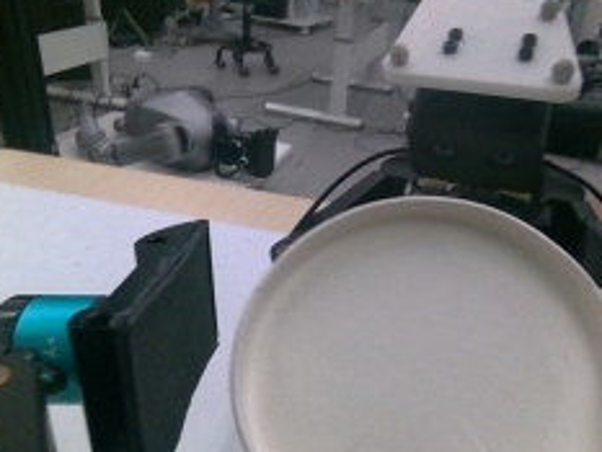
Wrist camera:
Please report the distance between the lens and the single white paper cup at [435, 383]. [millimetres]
86
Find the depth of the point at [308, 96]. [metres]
3.159
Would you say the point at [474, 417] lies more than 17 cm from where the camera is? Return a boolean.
false
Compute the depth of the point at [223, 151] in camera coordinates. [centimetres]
203.9
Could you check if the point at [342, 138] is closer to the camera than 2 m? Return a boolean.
false
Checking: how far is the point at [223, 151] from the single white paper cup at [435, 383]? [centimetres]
199.6
